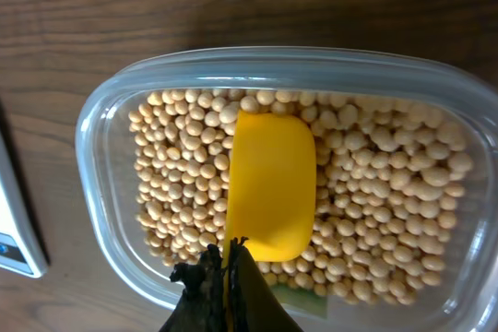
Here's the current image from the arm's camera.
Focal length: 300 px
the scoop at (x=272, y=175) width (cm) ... 3
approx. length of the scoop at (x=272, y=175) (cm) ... 6
